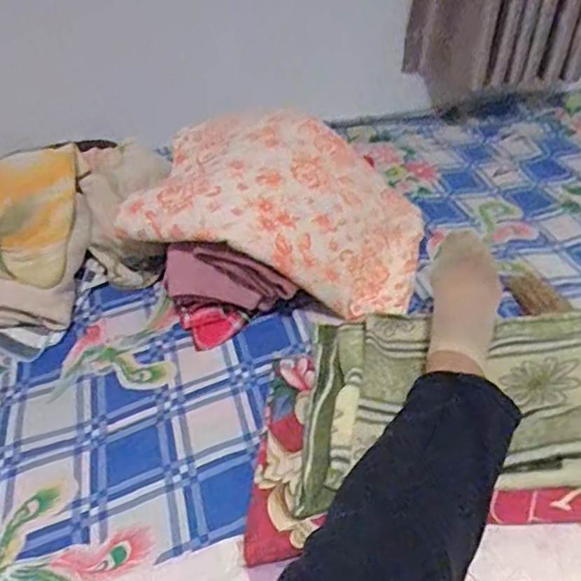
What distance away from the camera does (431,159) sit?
1.334m

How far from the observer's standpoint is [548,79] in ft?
4.839

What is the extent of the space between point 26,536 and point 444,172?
1.070 meters

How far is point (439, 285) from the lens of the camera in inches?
27.93

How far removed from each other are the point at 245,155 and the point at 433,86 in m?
0.889

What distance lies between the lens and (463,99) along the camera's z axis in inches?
59.52

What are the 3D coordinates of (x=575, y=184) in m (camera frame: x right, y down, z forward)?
(0.619, -0.231, 1.222)

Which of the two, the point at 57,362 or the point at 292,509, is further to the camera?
the point at 57,362

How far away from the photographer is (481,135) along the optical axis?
145.0 cm

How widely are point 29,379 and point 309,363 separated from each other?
1.223ft

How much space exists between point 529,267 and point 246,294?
0.491 m

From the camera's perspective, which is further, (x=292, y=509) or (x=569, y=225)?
(x=569, y=225)

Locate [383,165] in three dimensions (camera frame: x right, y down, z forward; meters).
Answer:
(0.210, -0.283, 1.271)

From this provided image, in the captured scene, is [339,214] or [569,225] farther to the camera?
[569,225]

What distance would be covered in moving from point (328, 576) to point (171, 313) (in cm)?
49.6

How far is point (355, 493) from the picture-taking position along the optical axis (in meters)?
0.508

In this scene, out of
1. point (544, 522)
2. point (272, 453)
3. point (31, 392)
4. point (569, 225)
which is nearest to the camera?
point (544, 522)

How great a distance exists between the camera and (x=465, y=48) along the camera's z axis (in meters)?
1.457

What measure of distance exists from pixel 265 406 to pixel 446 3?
1215 mm

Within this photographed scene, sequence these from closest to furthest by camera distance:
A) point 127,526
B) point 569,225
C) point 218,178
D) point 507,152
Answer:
point 127,526 → point 218,178 → point 569,225 → point 507,152

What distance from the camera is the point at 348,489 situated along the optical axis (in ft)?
1.727

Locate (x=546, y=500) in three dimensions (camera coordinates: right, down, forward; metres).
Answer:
(0.245, 0.201, 0.537)

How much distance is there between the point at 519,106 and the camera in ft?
5.022
